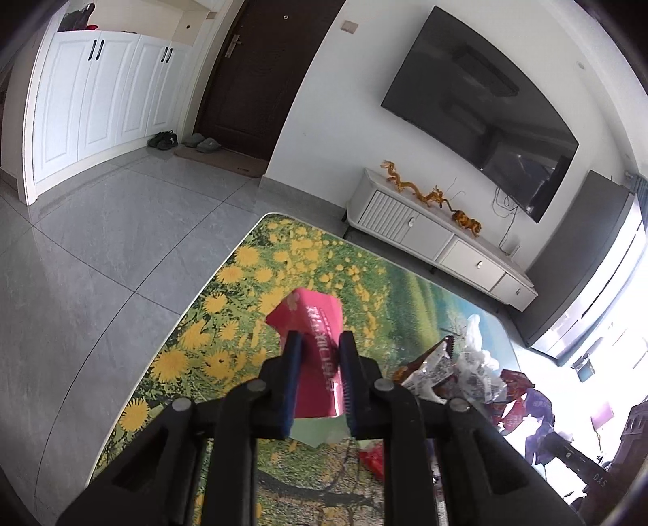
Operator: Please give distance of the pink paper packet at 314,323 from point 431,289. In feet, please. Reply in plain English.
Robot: I get 1.3 ft.
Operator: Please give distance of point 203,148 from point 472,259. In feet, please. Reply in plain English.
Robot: I get 7.3 ft.
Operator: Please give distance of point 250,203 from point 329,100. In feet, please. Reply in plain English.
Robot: I get 2.6 ft.
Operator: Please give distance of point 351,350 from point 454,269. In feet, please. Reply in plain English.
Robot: I get 5.5 ft.
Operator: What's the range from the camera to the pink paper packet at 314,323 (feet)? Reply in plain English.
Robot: The camera is 0.4 ft from the pink paper packet at 314,323.
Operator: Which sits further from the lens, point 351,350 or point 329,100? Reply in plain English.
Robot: Point 329,100 is farther.
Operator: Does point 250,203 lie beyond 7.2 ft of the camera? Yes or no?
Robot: No
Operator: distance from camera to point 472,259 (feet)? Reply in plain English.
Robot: Its depth is about 4.8 ft.
